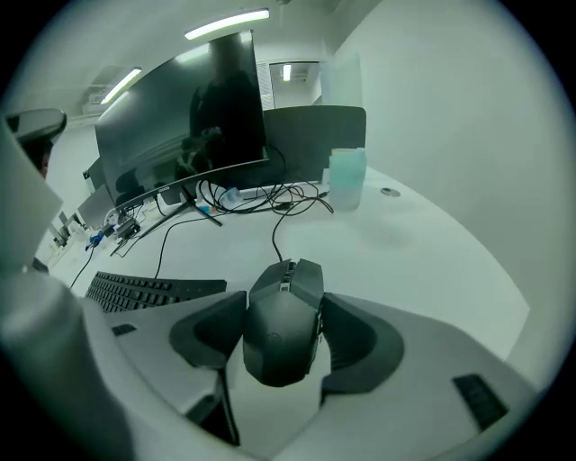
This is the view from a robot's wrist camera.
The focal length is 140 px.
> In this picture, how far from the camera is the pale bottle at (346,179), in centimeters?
25.5 centimeters.
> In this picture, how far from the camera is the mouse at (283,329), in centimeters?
7.0 centimeters.
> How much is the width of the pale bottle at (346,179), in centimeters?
7.4 centimeters.
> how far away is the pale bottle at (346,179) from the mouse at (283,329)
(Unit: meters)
0.274 meters.
